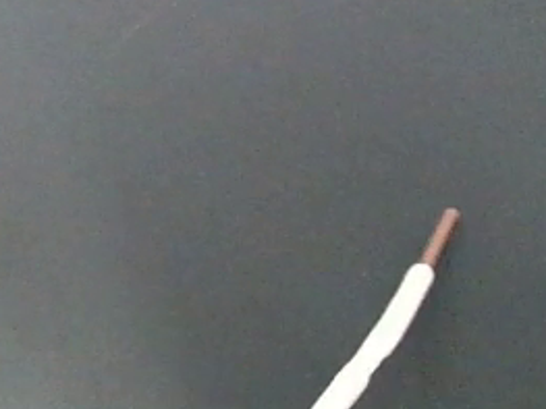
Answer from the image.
camera-to-spot at pixel (285, 322) distance (cm) = 19.1
Distance (the spot at pixel (291, 23), the spot at pixel (463, 212)) (cm) = 8.5
closer to viewer the spot at pixel (291, 23) vs the spot at pixel (470, 196) = spot at pixel (470, 196)
the spot at pixel (389, 225) range from camera (cm) = 19.9
depth reading for the spot at pixel (42, 169) (cm) = 23.8
depth to the spot at pixel (277, 389) (cm) = 18.2
distance from the spot at pixel (285, 322) to the spot at pixel (42, 169) (cm) = 9.4
camera range to the spot at pixel (463, 212) (cm) = 19.7
